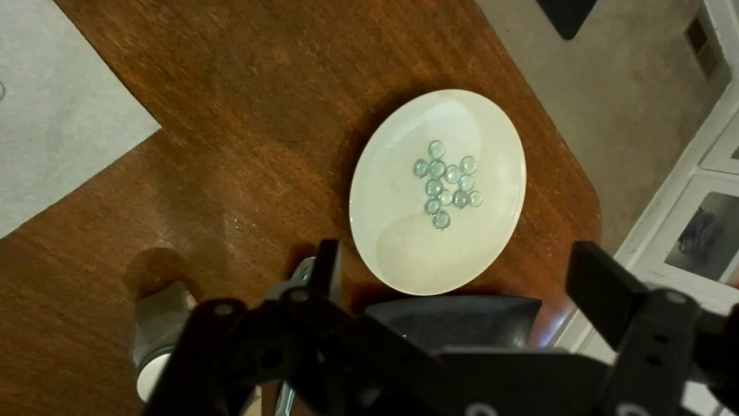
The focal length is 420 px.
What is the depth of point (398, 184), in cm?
43.9
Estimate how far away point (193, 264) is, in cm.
37.3
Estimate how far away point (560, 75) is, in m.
1.521
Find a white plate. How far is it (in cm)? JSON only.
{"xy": [424, 259], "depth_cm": 47.0}
